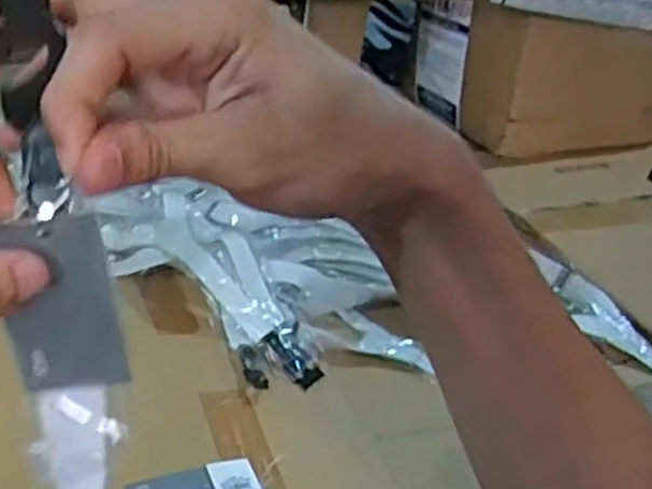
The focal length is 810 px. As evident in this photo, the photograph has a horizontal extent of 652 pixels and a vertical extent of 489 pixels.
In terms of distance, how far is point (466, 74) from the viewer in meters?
1.375

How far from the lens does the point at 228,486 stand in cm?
66.9

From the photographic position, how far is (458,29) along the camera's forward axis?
4.445ft

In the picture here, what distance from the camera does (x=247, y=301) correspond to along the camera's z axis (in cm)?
86.1

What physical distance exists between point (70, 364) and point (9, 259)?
0.187 feet

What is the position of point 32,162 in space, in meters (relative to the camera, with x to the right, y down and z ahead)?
(-0.086, -0.024, 0.232)

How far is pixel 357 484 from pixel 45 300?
1.751 feet

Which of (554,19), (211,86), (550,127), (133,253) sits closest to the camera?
(211,86)

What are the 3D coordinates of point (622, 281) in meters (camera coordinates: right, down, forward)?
(0.348, 0.049, 1.053)

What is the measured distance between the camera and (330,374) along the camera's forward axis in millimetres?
833

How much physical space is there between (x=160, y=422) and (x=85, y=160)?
0.528 metres

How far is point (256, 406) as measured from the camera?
0.761 meters

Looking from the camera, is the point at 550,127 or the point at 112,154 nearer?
the point at 112,154

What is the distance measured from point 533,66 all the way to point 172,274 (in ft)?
2.170

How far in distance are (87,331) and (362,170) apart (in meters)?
0.101

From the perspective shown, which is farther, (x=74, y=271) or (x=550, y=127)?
(x=550, y=127)

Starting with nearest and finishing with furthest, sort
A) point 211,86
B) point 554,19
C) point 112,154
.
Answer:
point 112,154 < point 211,86 < point 554,19

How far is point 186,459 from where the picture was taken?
2.265 ft

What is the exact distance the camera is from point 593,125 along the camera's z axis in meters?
1.442

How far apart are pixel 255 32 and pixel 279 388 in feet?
1.897

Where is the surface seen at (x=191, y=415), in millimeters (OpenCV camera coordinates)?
(-125, 158, 734)

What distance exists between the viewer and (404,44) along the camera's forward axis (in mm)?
1558
